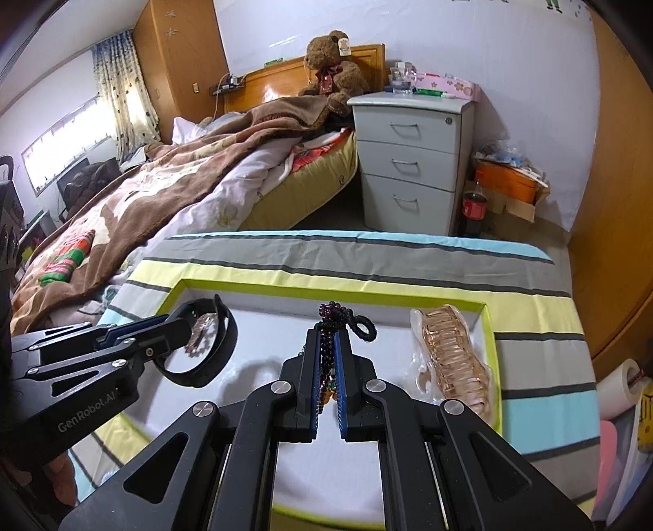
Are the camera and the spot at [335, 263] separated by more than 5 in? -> Yes
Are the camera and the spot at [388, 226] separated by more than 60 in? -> No
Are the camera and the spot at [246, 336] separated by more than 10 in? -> No
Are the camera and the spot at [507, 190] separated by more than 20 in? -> Yes
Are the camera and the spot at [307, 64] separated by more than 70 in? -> No
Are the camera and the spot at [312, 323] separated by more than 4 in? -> Yes
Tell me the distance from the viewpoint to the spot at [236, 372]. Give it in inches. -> 7.1 in
